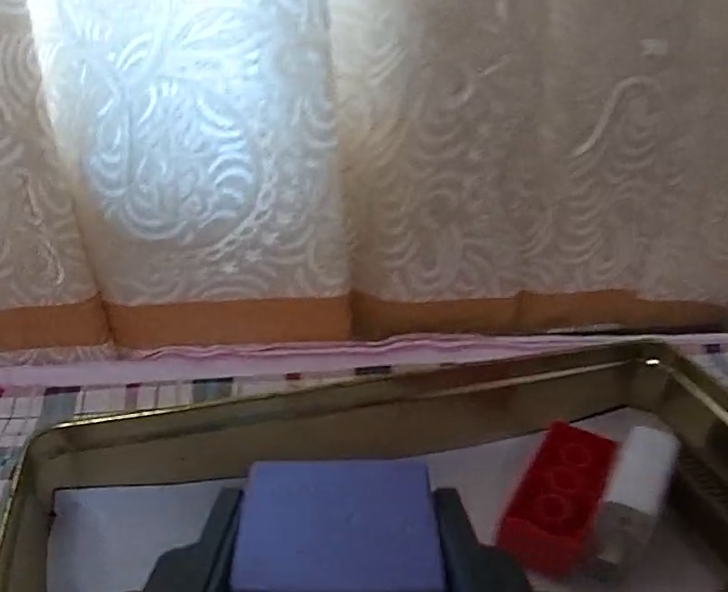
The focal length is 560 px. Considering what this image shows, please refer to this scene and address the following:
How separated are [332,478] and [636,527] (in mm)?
116

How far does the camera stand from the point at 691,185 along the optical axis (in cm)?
31.3

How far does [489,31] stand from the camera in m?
0.252

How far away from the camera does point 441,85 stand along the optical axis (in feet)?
0.871

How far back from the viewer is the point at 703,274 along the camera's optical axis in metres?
0.357

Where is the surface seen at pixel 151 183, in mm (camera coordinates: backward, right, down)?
(-258, -105, -58)

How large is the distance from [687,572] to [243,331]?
0.258 metres

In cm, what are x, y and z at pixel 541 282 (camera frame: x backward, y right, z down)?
(-33.5, 11.1, -1.0)

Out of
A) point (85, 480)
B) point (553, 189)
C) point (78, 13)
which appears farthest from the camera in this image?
point (553, 189)

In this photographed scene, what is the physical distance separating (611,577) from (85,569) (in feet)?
0.620

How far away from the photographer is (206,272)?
289 mm

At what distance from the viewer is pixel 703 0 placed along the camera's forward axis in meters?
0.247

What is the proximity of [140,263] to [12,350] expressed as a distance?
104 mm

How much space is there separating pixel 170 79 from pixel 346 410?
0.169 m

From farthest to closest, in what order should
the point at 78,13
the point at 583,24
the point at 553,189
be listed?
the point at 553,189, the point at 583,24, the point at 78,13

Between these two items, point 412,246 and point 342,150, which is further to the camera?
point 412,246

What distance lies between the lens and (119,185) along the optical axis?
25.7cm

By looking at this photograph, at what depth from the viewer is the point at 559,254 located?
32.5 cm

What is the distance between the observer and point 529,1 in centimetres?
24.4

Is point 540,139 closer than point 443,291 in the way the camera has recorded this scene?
Yes

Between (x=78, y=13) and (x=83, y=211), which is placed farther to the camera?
(x=83, y=211)

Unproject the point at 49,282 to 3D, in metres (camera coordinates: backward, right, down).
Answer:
(-0.274, -0.175, -0.012)

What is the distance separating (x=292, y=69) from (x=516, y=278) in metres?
0.181
